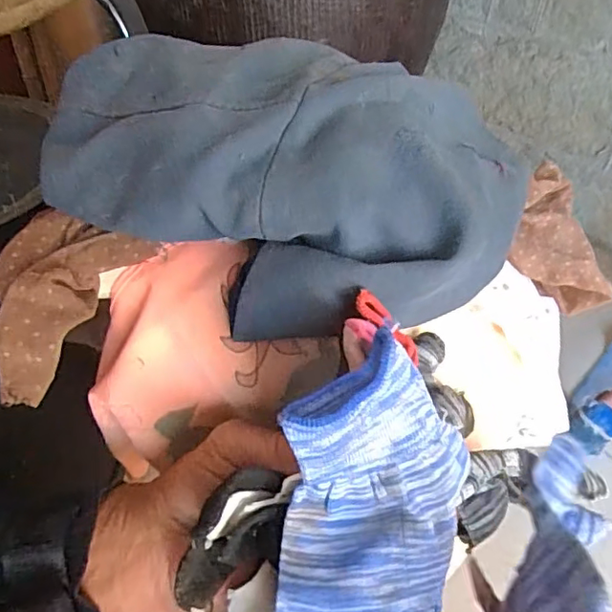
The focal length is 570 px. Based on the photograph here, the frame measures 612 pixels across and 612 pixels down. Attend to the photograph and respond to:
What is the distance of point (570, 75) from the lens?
4.538ft

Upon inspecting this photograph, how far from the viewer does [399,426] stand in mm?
264

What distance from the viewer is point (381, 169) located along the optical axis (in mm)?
314

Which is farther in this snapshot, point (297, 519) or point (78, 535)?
point (78, 535)

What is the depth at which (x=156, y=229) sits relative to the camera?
326 millimetres

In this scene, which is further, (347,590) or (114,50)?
(114,50)

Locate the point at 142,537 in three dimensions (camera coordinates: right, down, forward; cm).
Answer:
(-8.7, 12.0, 31.5)

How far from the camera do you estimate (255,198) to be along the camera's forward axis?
1.012 ft

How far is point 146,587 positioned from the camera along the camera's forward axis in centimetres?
31.0

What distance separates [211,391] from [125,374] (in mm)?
51

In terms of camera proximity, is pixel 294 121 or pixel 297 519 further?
pixel 294 121

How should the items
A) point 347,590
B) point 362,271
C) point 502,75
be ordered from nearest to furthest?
point 347,590
point 362,271
point 502,75

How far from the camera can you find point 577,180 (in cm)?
148.7

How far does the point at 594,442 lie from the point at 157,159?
3.166ft

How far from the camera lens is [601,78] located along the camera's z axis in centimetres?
133.3

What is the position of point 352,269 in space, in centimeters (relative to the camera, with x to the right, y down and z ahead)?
(2.4, -2.1, 30.1)

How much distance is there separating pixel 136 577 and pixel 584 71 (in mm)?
1483

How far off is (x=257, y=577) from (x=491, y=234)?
0.717 feet

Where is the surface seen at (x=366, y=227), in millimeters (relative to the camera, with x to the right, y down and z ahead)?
(33, -44, 307)

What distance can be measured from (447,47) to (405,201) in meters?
1.452

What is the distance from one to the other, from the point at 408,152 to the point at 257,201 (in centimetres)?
9.0

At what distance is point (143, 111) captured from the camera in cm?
35.6

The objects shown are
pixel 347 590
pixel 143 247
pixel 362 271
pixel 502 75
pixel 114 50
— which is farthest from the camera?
pixel 502 75
